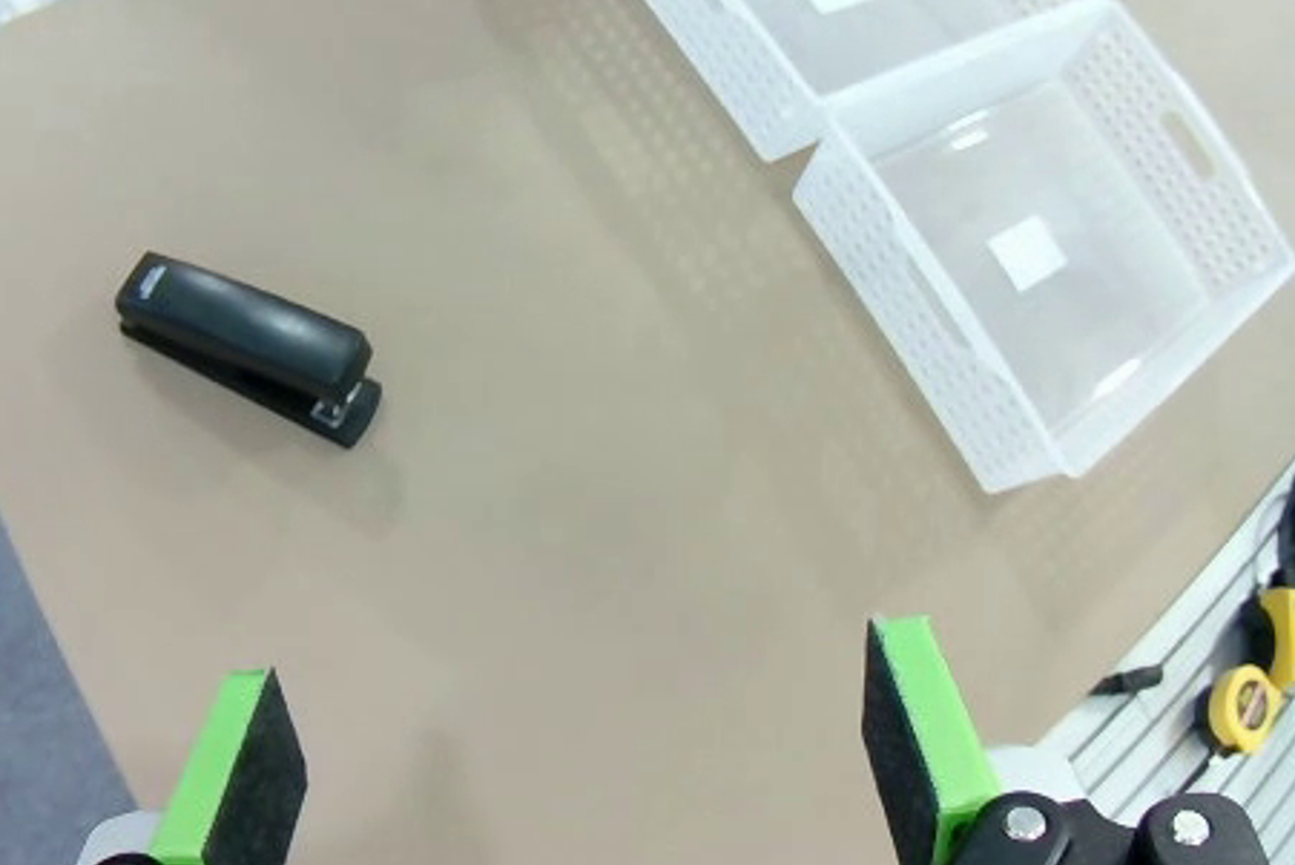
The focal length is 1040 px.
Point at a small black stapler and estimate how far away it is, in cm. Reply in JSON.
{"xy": [248, 349], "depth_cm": 40.6}
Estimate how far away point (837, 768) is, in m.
0.44
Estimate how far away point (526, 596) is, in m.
0.45
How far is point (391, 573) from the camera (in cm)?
43.8
